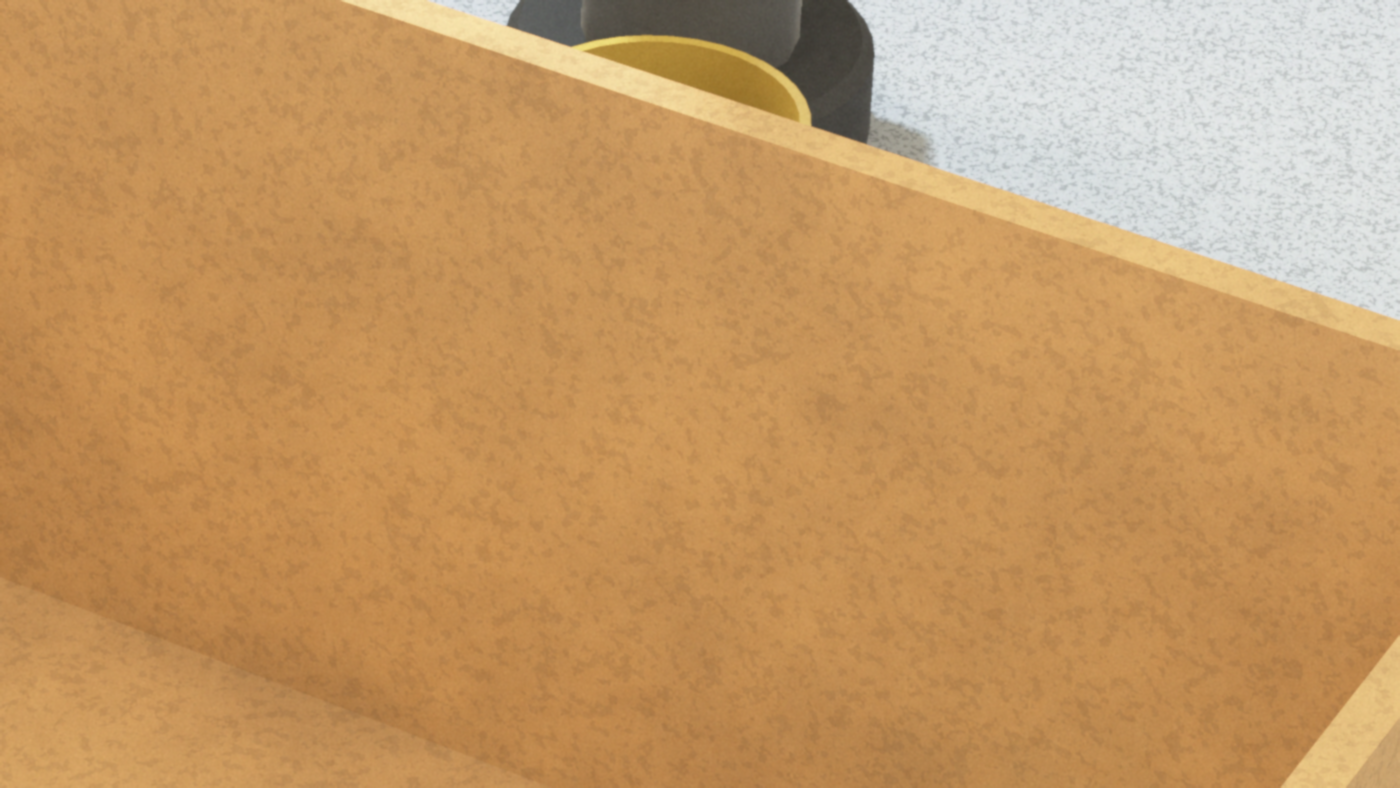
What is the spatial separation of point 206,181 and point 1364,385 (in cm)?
31.8

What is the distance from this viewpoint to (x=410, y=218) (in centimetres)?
152.0

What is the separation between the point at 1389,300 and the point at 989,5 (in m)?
0.194

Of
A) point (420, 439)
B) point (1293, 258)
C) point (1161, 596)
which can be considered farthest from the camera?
point (1293, 258)

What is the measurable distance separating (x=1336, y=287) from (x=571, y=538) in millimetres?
348

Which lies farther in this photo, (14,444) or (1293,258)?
(1293,258)

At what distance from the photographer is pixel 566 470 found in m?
1.536

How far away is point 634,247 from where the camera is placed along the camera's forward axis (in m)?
1.488

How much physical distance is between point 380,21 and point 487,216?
0.055 meters

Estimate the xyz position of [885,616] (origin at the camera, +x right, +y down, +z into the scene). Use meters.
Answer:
(0.046, 0.055, 1.508)

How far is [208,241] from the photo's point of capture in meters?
1.558

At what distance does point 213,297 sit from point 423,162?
87mm

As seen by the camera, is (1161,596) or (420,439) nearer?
(1161,596)

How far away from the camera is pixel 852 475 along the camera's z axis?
4.889 feet

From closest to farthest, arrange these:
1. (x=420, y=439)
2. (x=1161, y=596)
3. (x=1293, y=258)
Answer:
(x=1161, y=596)
(x=420, y=439)
(x=1293, y=258)

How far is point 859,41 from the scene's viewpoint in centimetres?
184.4

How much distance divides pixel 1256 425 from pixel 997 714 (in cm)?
12.4

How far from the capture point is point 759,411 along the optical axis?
1.495 m

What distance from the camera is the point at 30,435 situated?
5.335ft

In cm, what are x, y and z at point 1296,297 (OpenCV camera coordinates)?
(13.7, -2.2, 140.6)

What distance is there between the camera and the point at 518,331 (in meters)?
1.521

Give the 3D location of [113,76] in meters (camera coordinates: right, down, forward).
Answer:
(-0.148, -0.080, 1.546)
